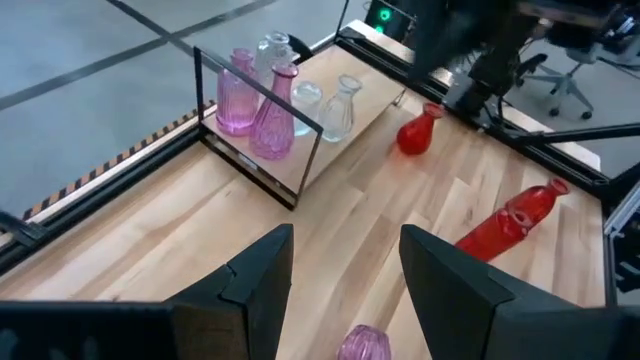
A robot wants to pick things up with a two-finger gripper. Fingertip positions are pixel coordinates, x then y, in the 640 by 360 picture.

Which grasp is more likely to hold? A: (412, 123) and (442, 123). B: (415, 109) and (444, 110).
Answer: A

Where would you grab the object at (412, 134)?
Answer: [[408, 110], [443, 130]]

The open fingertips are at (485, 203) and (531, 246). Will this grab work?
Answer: Yes

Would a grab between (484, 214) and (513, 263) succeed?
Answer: No

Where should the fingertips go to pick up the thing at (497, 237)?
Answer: [[487, 206], [524, 251]]

